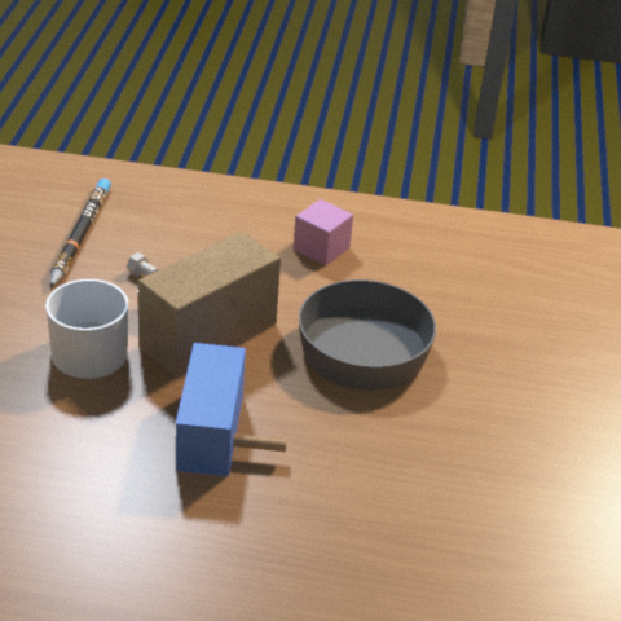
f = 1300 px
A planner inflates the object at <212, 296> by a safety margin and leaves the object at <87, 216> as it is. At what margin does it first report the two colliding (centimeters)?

9.3

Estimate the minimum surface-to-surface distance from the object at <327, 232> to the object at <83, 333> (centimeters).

17.5

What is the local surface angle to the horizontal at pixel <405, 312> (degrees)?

78

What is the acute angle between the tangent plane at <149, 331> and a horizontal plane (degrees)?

90

